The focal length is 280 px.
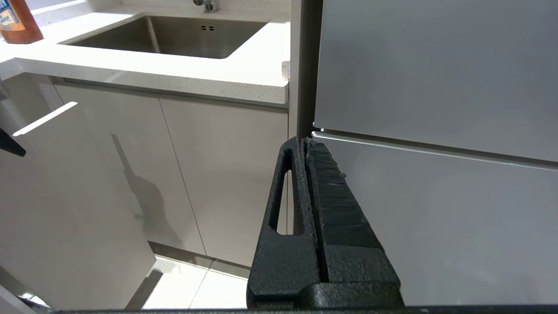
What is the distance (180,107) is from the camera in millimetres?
647

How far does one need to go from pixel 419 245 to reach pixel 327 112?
0.352 m

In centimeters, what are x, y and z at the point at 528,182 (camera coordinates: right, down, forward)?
(39.3, 3.6, 43.7)

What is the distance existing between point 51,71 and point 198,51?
1.531ft

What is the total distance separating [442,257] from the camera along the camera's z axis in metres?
0.589

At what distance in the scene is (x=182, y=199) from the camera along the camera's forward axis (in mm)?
865

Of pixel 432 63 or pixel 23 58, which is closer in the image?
pixel 432 63

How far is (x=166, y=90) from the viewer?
62.7 cm

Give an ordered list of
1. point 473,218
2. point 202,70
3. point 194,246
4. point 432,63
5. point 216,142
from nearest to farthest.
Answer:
point 432,63, point 473,218, point 202,70, point 216,142, point 194,246

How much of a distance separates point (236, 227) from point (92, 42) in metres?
0.703

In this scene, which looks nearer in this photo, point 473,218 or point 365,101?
point 365,101

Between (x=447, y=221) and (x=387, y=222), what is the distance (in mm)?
108

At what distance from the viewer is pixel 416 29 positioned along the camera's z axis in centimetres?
36.9

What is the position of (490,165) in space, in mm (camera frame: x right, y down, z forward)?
(335, 10, 441)

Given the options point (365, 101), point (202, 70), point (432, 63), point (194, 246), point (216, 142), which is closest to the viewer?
point (432, 63)

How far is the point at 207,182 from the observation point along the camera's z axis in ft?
2.576

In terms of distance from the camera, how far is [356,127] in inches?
18.68

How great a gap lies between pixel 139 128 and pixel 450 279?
0.830 metres

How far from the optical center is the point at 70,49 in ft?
2.292

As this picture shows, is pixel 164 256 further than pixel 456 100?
Yes

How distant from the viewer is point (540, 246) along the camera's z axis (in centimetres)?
50.2

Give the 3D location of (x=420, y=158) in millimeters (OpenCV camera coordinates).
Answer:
(237, -1, 469)

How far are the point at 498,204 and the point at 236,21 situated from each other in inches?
33.82
